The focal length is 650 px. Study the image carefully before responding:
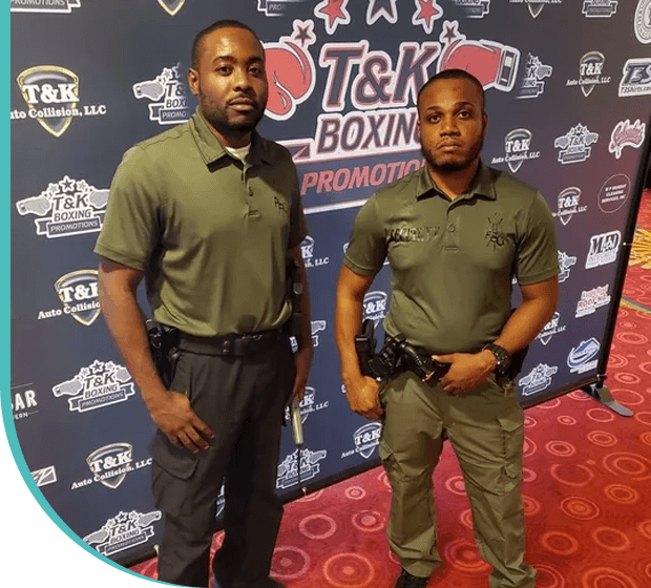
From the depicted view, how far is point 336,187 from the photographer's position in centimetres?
256

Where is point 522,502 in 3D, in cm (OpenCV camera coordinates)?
(67, 71, 221)

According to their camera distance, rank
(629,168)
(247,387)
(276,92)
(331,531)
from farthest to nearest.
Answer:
(629,168), (331,531), (276,92), (247,387)

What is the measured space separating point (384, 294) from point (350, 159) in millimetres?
654

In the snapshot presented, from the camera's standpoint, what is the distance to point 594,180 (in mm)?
3365

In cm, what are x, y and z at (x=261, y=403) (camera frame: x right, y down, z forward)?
(-20, 34, 200)

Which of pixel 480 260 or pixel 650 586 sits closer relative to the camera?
pixel 480 260

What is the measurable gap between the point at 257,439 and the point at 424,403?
56 cm

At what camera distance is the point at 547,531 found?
9.05 ft

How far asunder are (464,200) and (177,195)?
33.1 inches

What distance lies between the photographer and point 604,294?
3.72m

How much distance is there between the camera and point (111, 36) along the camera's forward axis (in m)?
1.89

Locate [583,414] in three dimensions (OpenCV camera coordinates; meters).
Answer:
(1.48, 0.69, 3.71)

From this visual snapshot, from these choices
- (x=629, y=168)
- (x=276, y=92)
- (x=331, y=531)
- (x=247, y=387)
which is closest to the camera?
(x=247, y=387)

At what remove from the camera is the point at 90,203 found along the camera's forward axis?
2.04 meters

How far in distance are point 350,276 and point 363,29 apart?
3.10 ft

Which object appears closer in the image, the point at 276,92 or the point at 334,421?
the point at 276,92

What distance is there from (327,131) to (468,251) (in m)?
0.83

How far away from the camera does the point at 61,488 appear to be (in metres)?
2.30

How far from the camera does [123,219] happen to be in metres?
1.67

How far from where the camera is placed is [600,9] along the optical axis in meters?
2.99

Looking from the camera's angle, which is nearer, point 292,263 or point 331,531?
point 292,263

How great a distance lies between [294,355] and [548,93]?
183 centimetres
